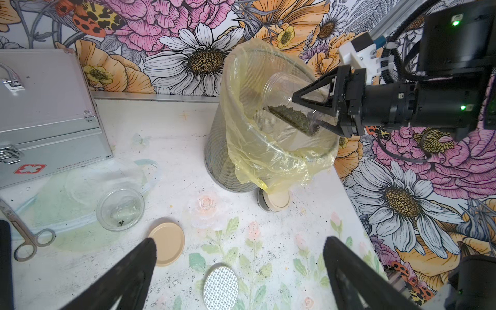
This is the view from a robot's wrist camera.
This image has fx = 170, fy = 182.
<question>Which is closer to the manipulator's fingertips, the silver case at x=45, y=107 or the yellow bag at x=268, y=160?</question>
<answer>yellow bag</answer>
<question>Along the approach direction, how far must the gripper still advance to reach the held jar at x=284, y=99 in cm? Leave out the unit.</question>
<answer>30.2</answer>
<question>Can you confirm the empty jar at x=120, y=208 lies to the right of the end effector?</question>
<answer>no</answer>
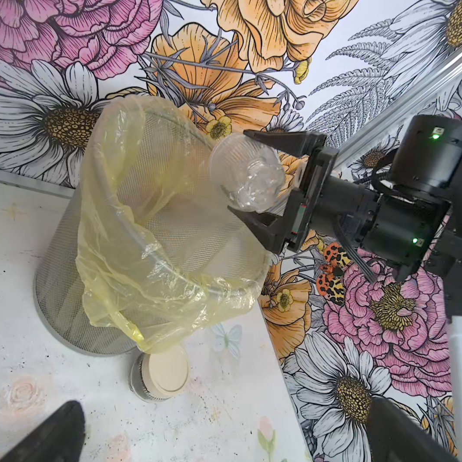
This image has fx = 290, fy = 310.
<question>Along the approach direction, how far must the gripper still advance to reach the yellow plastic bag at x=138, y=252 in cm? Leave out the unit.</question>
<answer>16.3</answer>
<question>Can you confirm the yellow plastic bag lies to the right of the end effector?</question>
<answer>no</answer>
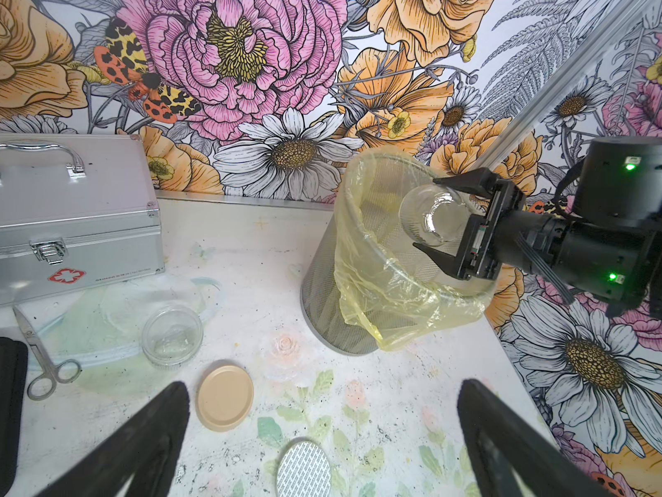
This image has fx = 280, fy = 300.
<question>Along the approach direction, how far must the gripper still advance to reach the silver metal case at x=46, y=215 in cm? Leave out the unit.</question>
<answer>24.6</answer>
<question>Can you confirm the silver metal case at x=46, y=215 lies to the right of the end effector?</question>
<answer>no</answer>
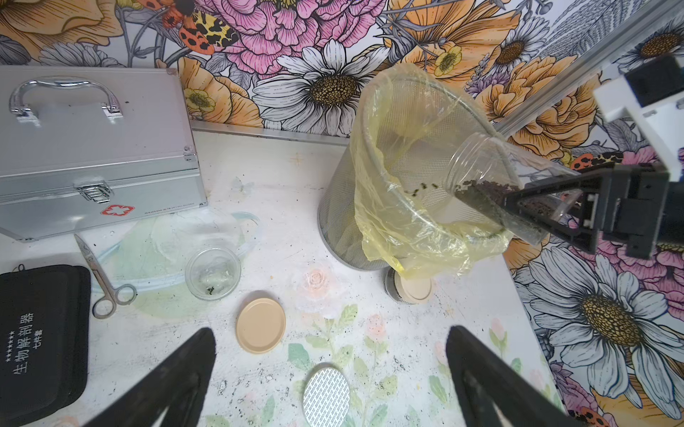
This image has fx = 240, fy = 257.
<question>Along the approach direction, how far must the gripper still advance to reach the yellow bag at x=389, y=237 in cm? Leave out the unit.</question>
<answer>18.5</answer>
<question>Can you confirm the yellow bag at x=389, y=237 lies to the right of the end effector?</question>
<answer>yes</answer>
